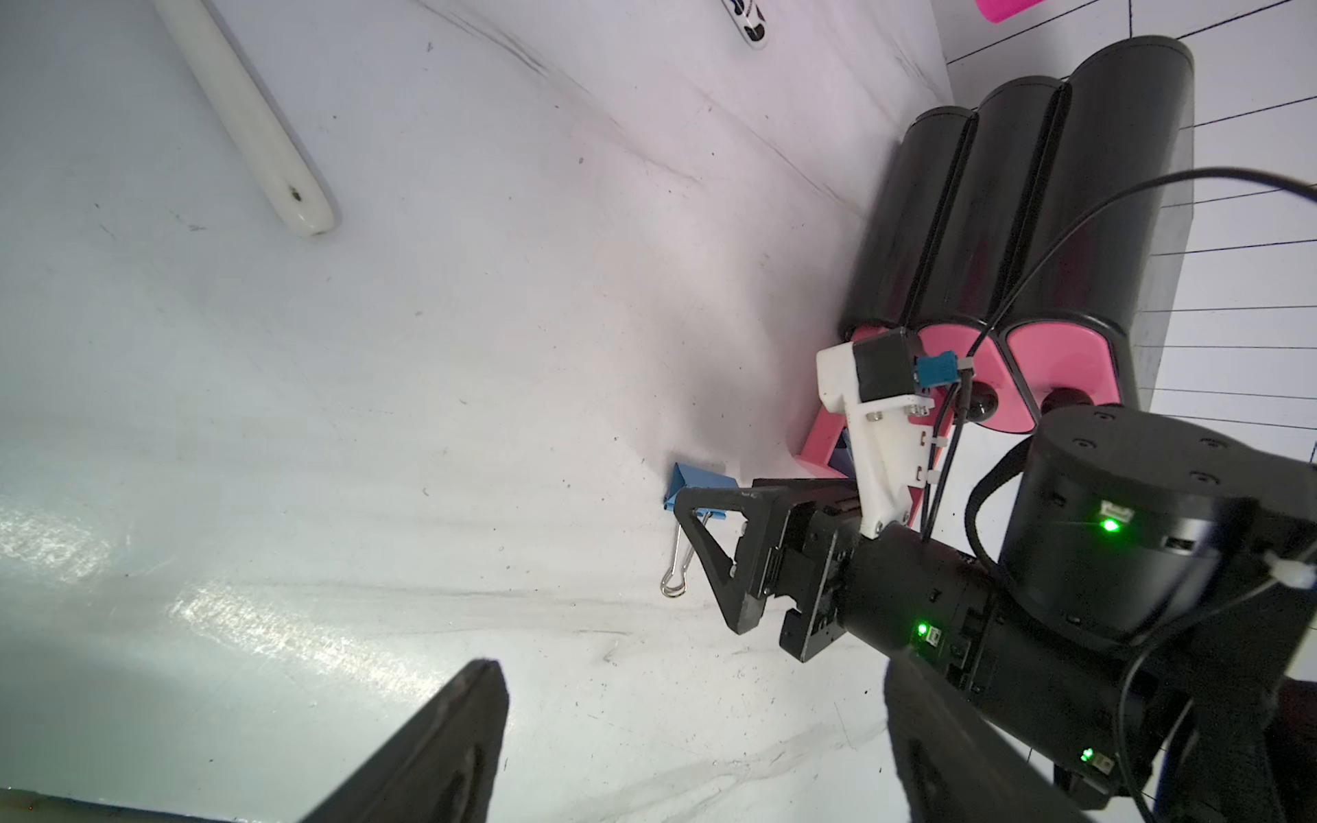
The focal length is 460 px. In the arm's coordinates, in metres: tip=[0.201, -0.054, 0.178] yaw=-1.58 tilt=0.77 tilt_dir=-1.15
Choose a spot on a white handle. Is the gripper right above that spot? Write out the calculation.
White handle: pixel (242, 121)
Spot straight below the gripper: (446, 479)
Error right in the image ≈ -0.055 m
Error up in the image ≈ 0.131 m
Image right, in the arm's axes = (cos(yaw), sin(yaw)) = (cos(-1.58), sin(-1.58)) = (-0.009, -1.000)
Image up, in the arm's axes = (-sin(yaw), cos(yaw)) = (1.000, -0.009)
Move = error right · image right + error up · image up = -0.055 · (-0.009, -1.000) + 0.131 · (1.000, -0.009) = (0.131, 0.054) m
Target = tip + move = (0.201, -0.054) + (0.131, 0.054) = (0.332, 0.000) m
Distance to move = √(0.131² + 0.054²) = 0.142 m
Lined up (within 0.02 m)? 0.142 ≥ 0.02, so no
